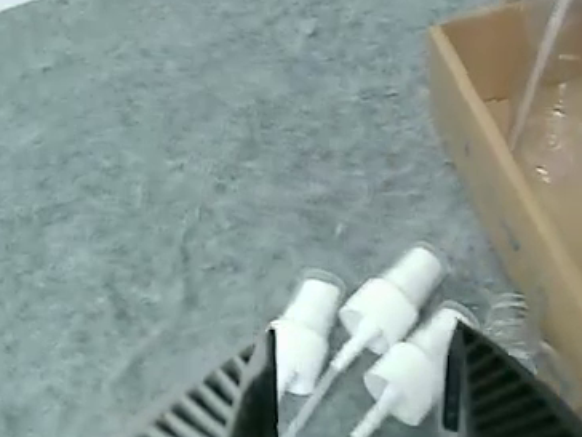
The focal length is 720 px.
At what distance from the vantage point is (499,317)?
0.845ft

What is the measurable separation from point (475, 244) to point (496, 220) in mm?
20

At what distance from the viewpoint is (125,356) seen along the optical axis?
0.29m

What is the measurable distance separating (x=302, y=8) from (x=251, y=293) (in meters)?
0.18

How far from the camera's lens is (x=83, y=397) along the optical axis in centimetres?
28.4

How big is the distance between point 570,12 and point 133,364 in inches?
8.17

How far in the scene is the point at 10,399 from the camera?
0.945 ft

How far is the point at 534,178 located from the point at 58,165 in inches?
8.75

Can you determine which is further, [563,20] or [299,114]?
[299,114]

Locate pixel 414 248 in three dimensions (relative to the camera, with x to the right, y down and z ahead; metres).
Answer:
(0.049, 0.012, 0.285)

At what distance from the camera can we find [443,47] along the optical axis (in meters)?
0.29

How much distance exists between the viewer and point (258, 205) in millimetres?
325

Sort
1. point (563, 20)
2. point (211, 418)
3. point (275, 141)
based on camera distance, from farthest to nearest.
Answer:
point (275, 141)
point (563, 20)
point (211, 418)

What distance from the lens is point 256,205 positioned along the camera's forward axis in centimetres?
32.5

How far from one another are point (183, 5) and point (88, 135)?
101mm

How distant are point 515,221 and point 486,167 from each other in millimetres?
27

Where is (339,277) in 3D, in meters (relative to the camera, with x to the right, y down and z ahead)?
(0.020, 0.024, 0.291)

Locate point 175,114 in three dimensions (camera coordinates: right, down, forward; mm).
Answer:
(-58, -52, 369)

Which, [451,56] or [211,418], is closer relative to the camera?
[211,418]

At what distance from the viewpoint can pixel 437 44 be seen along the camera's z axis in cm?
29.2

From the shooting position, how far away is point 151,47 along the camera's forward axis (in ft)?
1.32

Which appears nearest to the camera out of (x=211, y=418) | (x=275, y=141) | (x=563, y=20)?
(x=211, y=418)

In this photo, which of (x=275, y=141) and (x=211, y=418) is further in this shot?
(x=275, y=141)
